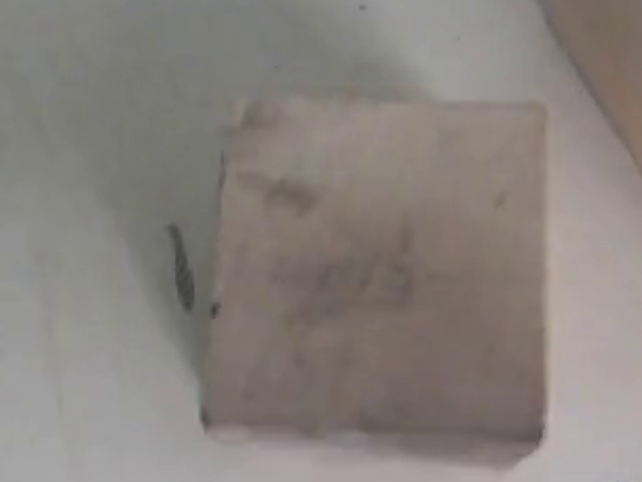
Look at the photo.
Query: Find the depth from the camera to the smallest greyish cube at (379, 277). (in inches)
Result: around 4.7 in
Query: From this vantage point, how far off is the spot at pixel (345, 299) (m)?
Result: around 0.119 m
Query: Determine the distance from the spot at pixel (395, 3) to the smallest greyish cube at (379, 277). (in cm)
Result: around 7.0 cm
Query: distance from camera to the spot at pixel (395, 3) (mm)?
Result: around 174 mm
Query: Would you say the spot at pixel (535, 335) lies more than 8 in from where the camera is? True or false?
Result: false
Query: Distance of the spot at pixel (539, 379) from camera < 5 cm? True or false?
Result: false
